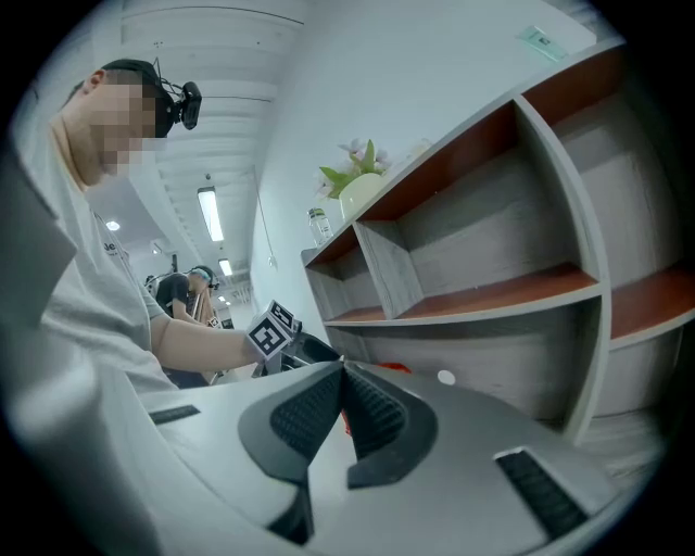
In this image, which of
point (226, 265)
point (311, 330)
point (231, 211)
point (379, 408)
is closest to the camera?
point (379, 408)

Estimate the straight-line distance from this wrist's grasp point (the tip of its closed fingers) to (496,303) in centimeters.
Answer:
20.5

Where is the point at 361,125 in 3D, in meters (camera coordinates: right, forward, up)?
(0.040, 0.381, 0.445)

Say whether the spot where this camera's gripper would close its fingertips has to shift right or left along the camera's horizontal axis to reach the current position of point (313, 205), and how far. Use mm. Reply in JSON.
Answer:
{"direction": "left", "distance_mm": 145}

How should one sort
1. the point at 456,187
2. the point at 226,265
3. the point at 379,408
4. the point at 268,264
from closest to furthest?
the point at 379,408, the point at 456,187, the point at 268,264, the point at 226,265

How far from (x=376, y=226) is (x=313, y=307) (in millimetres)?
708

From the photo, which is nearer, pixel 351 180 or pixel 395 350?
pixel 351 180

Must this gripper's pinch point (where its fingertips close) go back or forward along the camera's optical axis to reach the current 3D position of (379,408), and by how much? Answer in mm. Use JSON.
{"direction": "back", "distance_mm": 37}

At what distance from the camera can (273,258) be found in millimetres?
1459

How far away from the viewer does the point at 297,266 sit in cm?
100.5

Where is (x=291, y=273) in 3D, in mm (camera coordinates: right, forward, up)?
(-391, 1113, 24)

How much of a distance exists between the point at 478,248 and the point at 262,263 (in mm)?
2183

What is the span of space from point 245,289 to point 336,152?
14.813 ft

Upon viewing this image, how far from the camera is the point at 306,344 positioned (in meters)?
0.325

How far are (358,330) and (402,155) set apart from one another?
0.567 meters

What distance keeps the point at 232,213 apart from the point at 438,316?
294.8 centimetres

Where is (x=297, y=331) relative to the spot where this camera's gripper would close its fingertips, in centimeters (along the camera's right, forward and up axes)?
(-9.6, 21.1, -6.0)

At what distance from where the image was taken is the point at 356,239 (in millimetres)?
434

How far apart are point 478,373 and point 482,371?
0.011 metres

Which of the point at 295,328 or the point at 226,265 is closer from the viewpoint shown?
the point at 295,328

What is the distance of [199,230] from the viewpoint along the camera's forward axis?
2.099m

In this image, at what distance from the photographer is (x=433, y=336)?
1.214ft

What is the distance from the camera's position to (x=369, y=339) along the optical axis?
577 millimetres

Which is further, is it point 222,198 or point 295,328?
point 222,198

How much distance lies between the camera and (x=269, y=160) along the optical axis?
3.491 feet

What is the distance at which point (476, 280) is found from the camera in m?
0.271

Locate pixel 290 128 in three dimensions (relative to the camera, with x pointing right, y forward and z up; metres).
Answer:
(-0.322, 0.714, 0.838)
